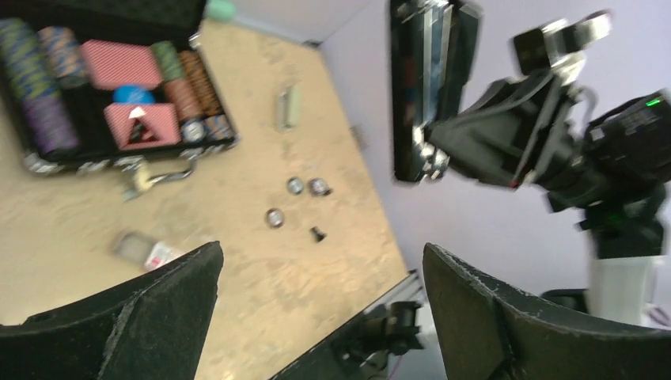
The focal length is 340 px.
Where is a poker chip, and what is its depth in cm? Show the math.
Position in the image: (194, 67)
Edges: (186, 50), (215, 115)
Span in pixels = √((215 - 186)² + (115 - 50)²) = 71 px
Real span ≈ 12.7 cm
Depth = focal length × real span / span in pixels = 340 × 12.7 / 71 = 60.8 cm
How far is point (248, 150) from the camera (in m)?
0.674
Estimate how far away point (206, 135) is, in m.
0.574
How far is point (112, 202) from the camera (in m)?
0.459
